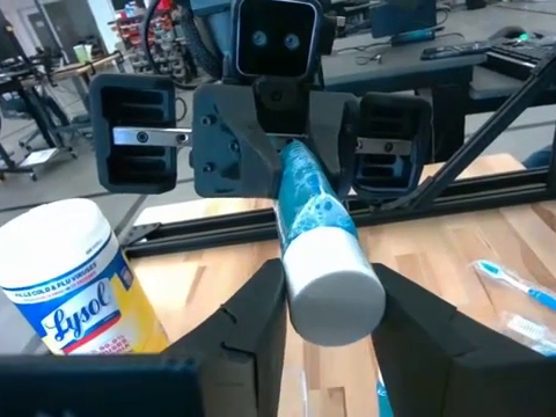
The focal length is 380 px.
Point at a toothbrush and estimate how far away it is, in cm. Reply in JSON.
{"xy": [487, 266], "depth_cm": 50.2}
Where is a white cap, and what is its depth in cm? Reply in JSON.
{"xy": [334, 287], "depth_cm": 8.6}
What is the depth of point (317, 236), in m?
0.099
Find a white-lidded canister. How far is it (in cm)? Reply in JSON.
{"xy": [53, 260], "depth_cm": 33.3}
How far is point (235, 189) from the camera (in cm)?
21.0
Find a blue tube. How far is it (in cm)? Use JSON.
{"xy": [308, 207], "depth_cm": 11.7}
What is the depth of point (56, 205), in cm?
38.2
